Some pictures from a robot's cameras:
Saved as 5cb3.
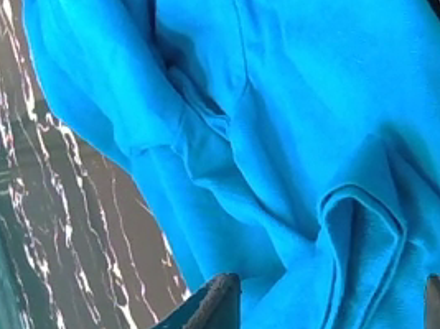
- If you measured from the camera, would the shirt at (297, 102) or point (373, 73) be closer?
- Out of the shirt at (297, 102) and point (373, 73), closest to the camera is point (373, 73).
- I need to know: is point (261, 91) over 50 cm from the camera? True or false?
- false
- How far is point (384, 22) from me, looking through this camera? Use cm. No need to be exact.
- The z-distance from the camera to point (384, 22) is 20 cm.
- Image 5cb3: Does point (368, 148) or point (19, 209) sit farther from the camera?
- Depth comparison of point (368, 148) and point (19, 209): the farther is point (19, 209).
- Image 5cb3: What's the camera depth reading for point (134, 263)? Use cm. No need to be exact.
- Point (134, 263) sits 41 cm from the camera.
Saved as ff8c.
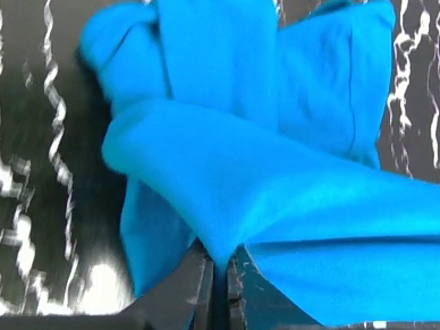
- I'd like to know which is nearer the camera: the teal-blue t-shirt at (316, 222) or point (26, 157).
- Out of the teal-blue t-shirt at (316, 222) and point (26, 157), closest to the camera is the teal-blue t-shirt at (316, 222).
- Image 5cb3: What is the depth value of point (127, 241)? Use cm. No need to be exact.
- Point (127, 241) lies at roughly 42 cm from the camera.
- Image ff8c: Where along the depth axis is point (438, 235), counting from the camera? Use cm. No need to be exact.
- The distance between the camera and point (438, 235) comes out to 19 cm.
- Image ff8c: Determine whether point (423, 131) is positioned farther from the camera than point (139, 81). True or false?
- true
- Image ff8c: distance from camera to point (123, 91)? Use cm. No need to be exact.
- Point (123, 91) is at a depth of 25 cm.
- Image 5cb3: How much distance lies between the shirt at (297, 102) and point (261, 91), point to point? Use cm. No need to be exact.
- The distance from the shirt at (297, 102) to point (261, 91) is 2 cm.
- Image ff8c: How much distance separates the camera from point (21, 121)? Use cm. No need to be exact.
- The scene depth at point (21, 121) is 25 cm.
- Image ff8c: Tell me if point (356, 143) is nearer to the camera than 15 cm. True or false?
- false
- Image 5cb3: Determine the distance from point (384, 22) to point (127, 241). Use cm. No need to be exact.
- The direct distance between point (384, 22) and point (127, 241) works out to 26 cm.
